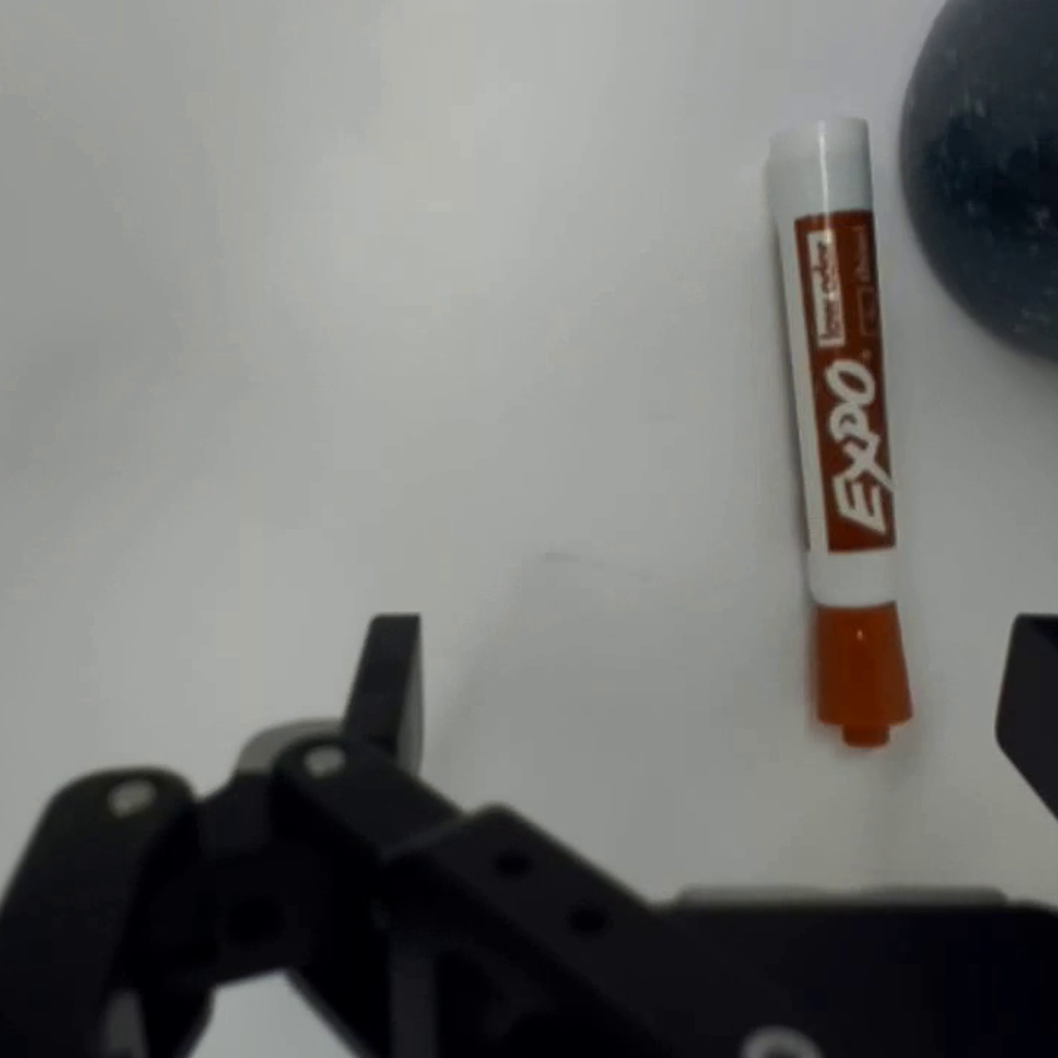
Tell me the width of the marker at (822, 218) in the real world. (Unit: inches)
Just about 0.7 in.
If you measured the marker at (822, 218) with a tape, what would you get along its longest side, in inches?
close to 4.9 in
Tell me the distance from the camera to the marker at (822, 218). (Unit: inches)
Approximately 8.3 in.
